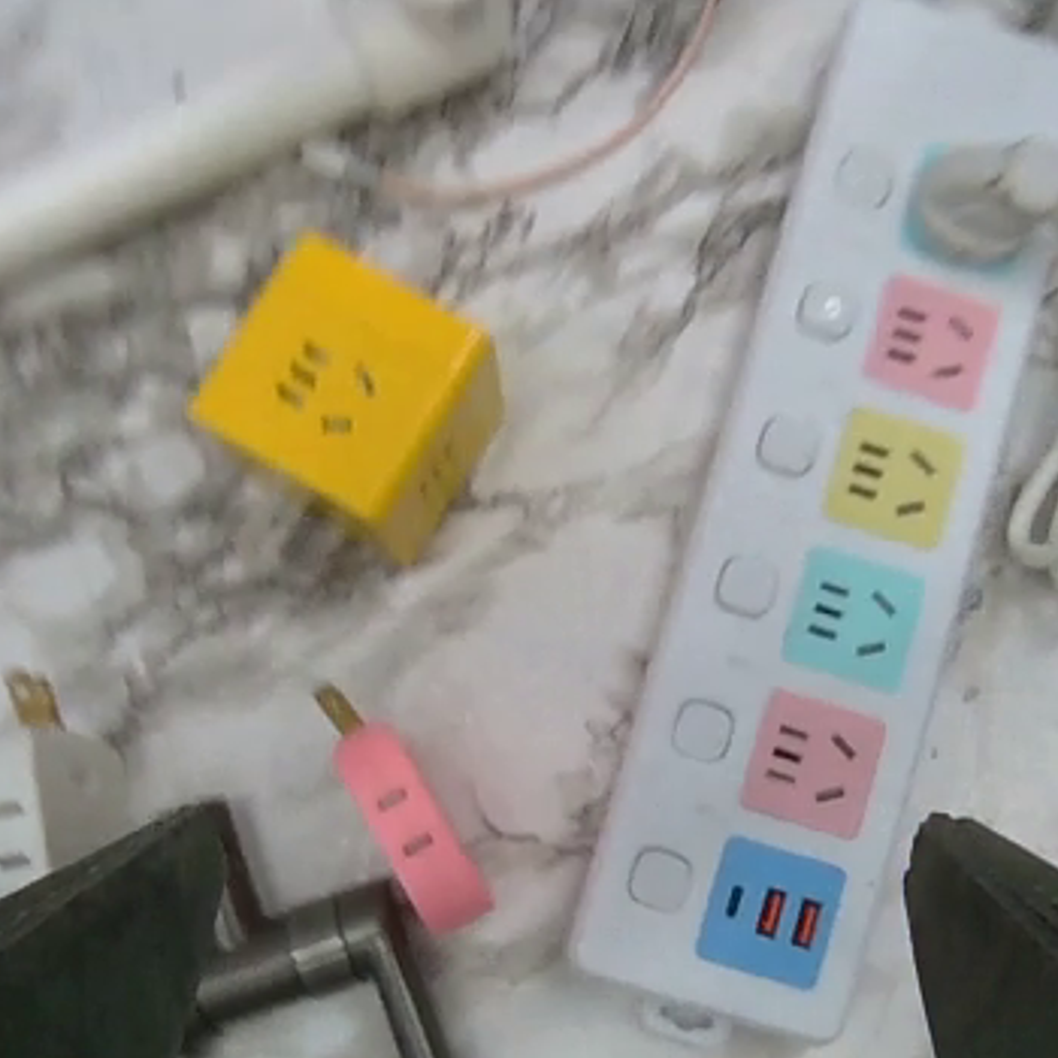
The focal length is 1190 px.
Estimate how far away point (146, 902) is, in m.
0.13
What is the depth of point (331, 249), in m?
0.30
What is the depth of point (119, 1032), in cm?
12.3
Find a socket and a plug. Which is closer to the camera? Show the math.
Socket: pixel (775, 899), depth ≈ 32.1 cm
Plug: pixel (433, 866), depth ≈ 28.5 cm
Compare the depths: 28.5 < 32.1
Answer: plug
